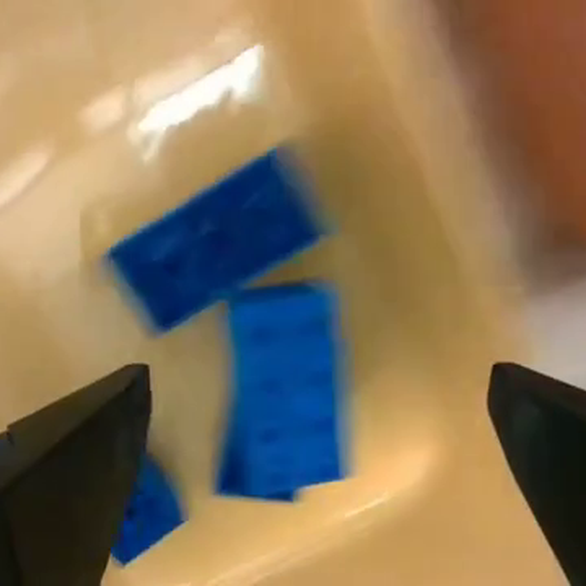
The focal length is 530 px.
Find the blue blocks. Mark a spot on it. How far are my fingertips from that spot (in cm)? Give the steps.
Where the fingertips would meet: at (320, 389), depth ≈ 11.0 cm
Blue blocks: at (282, 386), depth ≈ 16.3 cm
Ahead = object depth - fingertip depth = 16.3 - 11.0 = 5.3 cm
Right of the fingertips ≈ -0.7 cm
Down from the fingertips ≈ 0.8 cm
Distance = √(ahead² + right² + down²) = √(5.3² + (-0.7)² + 0.8²) = 5.4 cm
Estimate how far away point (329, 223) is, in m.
0.190
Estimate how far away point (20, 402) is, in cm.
18.8
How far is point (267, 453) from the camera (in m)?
0.168
